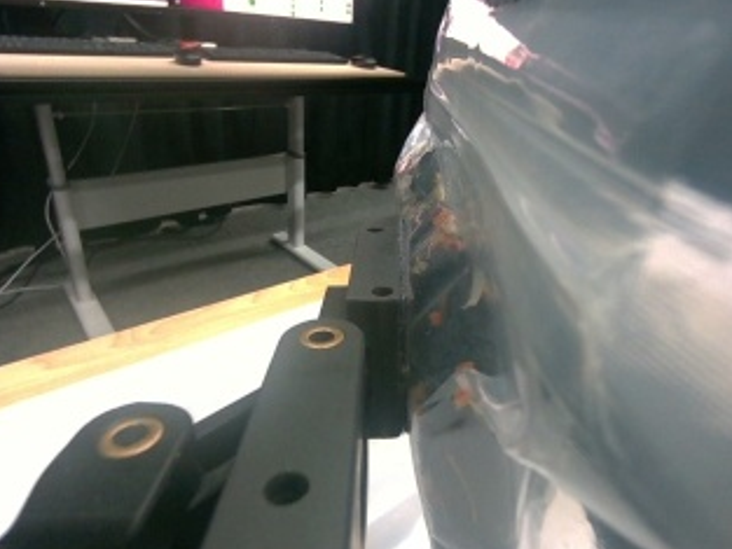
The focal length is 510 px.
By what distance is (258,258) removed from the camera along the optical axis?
2.007m

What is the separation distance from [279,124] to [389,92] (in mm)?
863

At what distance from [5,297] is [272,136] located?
42.30 inches

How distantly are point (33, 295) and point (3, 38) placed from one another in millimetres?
811

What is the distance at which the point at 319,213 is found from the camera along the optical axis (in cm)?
241.4

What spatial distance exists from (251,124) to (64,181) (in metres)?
0.789

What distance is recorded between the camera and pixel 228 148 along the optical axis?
6.678 ft

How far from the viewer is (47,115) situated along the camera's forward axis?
4.455 feet

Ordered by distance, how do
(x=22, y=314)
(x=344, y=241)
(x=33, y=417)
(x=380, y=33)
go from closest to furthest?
(x=33, y=417), (x=22, y=314), (x=344, y=241), (x=380, y=33)

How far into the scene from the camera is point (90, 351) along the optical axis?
40.6 centimetres

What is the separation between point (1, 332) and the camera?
5.006ft

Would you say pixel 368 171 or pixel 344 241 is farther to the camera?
pixel 368 171

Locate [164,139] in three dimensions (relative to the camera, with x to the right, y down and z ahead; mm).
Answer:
(-703, -479, 1861)

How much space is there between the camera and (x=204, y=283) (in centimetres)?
180.3

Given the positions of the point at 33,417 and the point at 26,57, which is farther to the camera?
the point at 26,57

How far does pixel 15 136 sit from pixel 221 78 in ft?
3.266

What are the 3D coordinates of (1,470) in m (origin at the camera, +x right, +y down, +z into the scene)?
(-0.194, 0.105, 0.289)

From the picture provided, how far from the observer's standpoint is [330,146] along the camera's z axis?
247.1cm

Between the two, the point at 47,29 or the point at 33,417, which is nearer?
the point at 33,417

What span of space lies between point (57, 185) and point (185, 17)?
1.954 feet

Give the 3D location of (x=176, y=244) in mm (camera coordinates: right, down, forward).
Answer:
(-737, -119, 2071)

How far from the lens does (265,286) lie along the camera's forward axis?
5.961 feet

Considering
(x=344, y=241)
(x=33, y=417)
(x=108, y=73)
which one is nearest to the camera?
(x=33, y=417)
